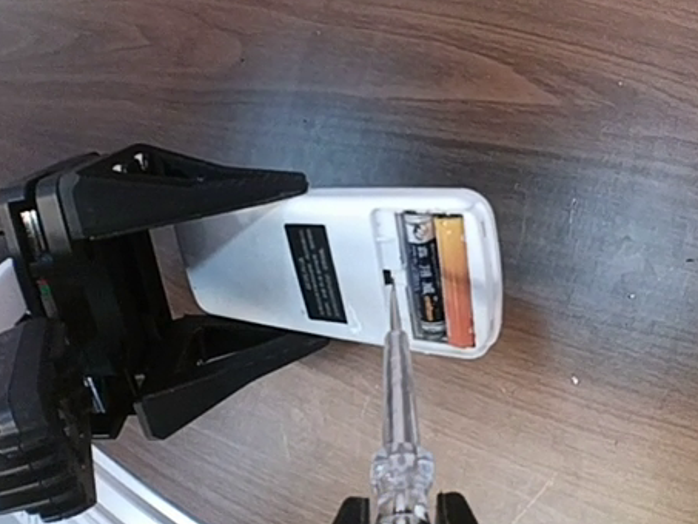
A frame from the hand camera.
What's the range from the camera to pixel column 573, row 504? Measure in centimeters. It's roughly 19.6 centimeters from the lens.
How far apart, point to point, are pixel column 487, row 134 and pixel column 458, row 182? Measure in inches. Estimated: 1.0 inches.
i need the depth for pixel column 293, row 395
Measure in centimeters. Estimated at 25.4 centimeters.
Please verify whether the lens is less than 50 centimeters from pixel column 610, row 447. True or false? True
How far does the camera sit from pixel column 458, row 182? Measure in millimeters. I'd say 228 millimeters.
